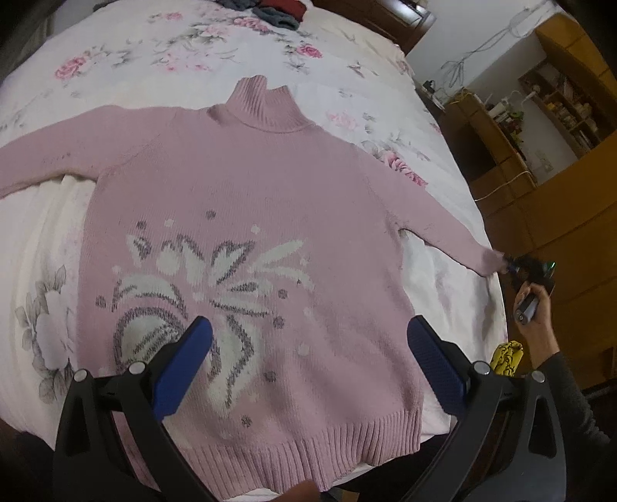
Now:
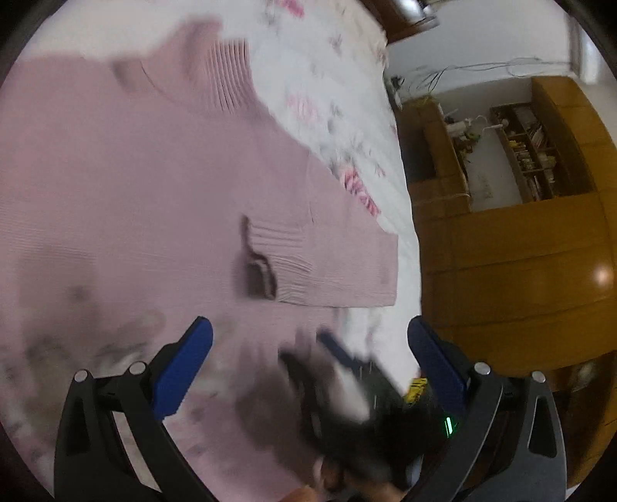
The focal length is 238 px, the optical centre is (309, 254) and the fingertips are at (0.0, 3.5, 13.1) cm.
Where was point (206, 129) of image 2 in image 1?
[280, 139]
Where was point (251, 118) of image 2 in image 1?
[307, 131]
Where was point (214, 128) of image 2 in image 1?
[285, 138]
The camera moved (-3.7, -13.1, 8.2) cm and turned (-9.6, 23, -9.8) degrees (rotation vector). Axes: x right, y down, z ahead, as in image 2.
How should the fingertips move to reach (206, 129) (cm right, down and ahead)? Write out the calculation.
Match in image 1: (280, 139)
Lens distortion: large, but it mostly cancels out here
With the camera's turn undone = (280, 139) rotated by (9.6, -23, 9.8) degrees = (193, 51)
Shift in y = 51 − 129 = -78 px
Pixels from centre = 51 − 254 = -203 px
Depth = (focal length × move down − pixels from centre × move ahead) / shift = (238 × (-13.1) − (-203) × 8.2) / (-78) = (-3117.8 − (-1664.6)) / (-78) = -1453.2 / (-78) = 18.6 cm
Right of the camera ≈ -9.6 cm
Down from the camera ≈ -11.6 cm
Offset = (right, down, depth) − fingertips = (-9.6, -11.6, 18.6) − (0.0, 3.5, 13.1) = (-9.6, -15.1, 5.5) cm
Is that point where the fingertips would close? no
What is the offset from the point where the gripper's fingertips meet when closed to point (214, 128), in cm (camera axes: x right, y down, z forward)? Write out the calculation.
Match in image 1: (285, 138)
Lens distortion: large, but it mostly cancels out here
With the camera's turn undone = (285, 138) rotated by (9.6, -23, 9.8) degrees = (200, 52)
Shift in y = 52 − 128 = -76 px
Pixels from centre = 52 − 254 = -202 px
Depth = (focal length × move down − pixels from centre × move ahead) / shift = (238 × (-13.1) − (-202) × 8.2) / (-76) = (-3117.8 − (-1656.4)) / (-76) = -1461.4 / (-76) = 19.2 cm
Right of the camera ≈ -9.1 cm
Down from the camera ≈ -12.1 cm
Offset = (right, down, depth) − fingertips = (-9.1, -12.1, 19.2) − (0.0, 3.5, 13.1) = (-9.1, -15.6, 6.1) cm
Is that point where the fingertips would close? no
